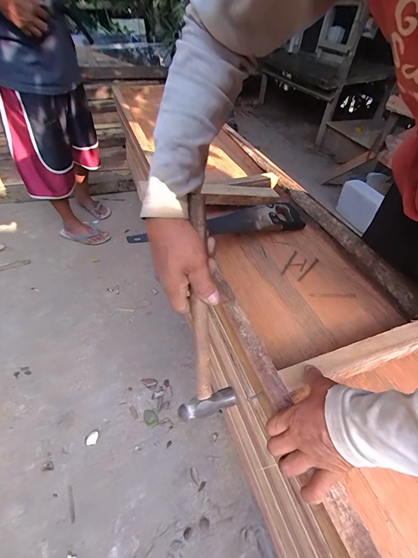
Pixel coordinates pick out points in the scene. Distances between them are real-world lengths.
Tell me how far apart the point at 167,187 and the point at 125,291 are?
1048 millimetres

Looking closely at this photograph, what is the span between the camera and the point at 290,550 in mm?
503

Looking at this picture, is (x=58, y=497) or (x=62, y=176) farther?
(x=62, y=176)

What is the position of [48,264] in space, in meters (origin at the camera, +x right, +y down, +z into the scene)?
(-0.796, -0.073, 1.373)

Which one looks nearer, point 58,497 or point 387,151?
point 58,497

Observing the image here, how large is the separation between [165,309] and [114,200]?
1.003 m

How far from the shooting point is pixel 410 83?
0.240m

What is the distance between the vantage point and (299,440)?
345 millimetres

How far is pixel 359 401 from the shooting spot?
1.012 feet

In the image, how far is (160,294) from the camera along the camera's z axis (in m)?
1.254

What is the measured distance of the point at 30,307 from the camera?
114.2 cm

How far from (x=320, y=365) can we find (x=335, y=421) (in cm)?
13.0

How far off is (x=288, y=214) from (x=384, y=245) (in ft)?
0.867

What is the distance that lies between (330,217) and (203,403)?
1.968 feet

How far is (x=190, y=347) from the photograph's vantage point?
106.0 cm

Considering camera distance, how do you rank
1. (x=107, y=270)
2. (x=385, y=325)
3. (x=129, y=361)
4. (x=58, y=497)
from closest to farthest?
(x=385, y=325)
(x=58, y=497)
(x=129, y=361)
(x=107, y=270)

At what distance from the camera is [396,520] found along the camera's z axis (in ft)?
1.181

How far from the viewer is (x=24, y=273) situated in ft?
4.309

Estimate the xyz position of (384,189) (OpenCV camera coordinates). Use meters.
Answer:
(1.138, -0.578, 1.793)

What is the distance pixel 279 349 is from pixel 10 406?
35.21 inches

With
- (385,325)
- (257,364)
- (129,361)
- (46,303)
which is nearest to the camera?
(257,364)

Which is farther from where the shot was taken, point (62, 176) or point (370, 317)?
point (62, 176)

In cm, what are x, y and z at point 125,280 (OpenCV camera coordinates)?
(-39.6, 0.6, 131.6)
